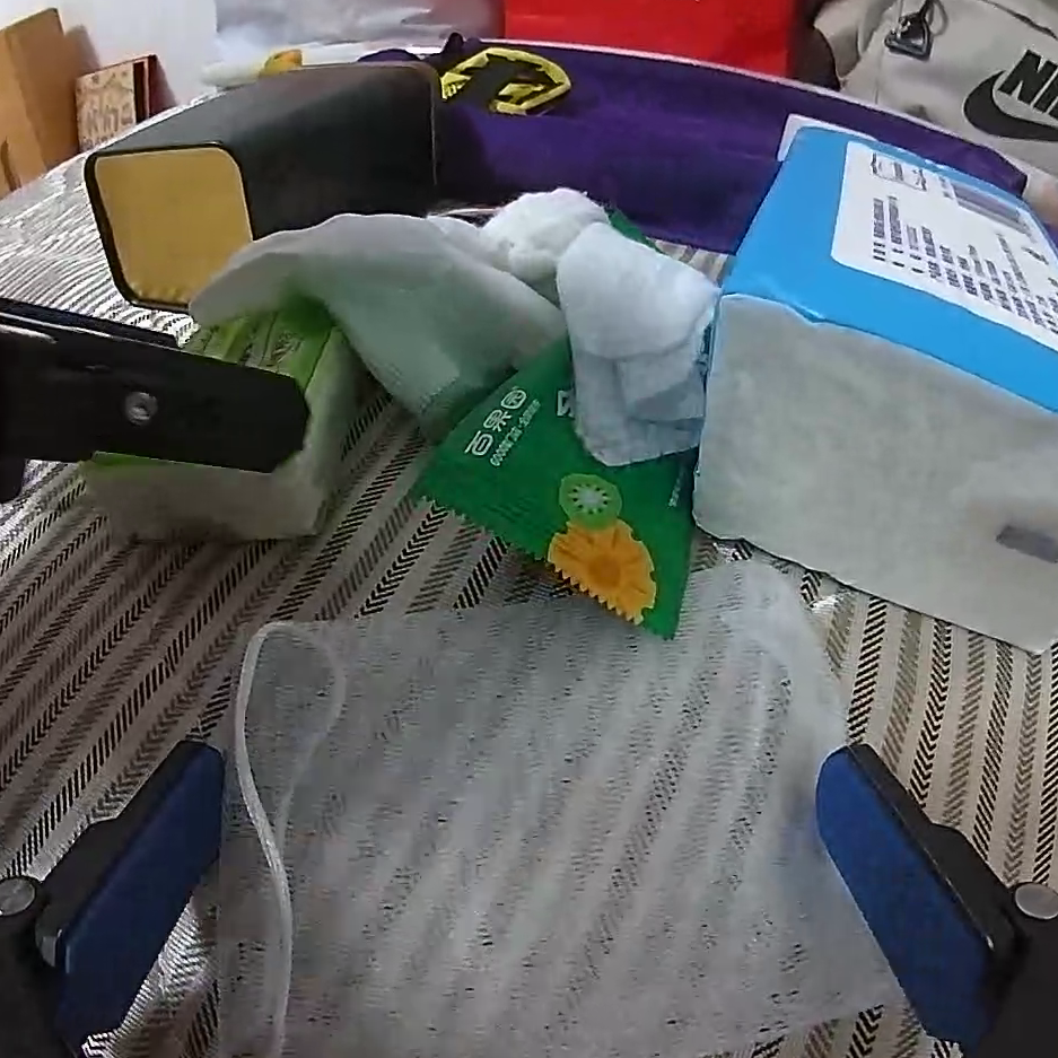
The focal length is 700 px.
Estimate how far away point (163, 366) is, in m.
0.097
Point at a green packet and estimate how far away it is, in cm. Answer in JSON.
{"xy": [513, 468], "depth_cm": 13.0}
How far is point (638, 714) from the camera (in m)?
0.120
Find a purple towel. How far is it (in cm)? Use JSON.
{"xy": [670, 141], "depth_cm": 22.4}
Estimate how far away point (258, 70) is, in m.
0.453
